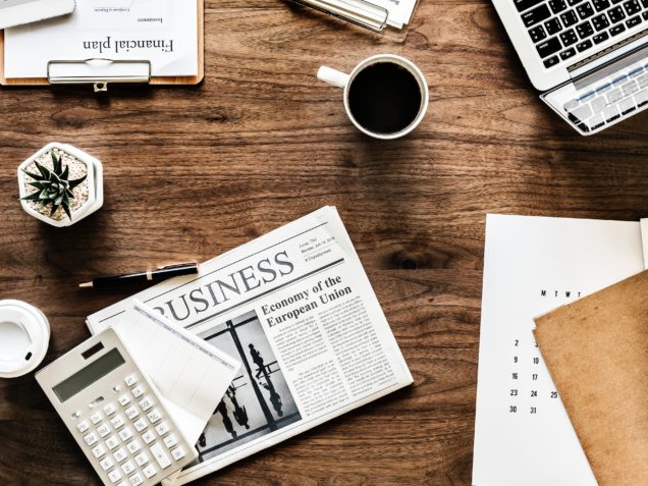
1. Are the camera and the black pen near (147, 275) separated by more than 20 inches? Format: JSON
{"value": true}
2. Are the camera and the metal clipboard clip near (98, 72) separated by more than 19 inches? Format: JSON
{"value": true}
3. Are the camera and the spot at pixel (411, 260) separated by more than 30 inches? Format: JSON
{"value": true}
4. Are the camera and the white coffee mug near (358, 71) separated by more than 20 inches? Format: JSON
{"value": true}
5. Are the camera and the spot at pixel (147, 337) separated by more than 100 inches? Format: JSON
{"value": false}
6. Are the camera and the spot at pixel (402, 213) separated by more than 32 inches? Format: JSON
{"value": true}
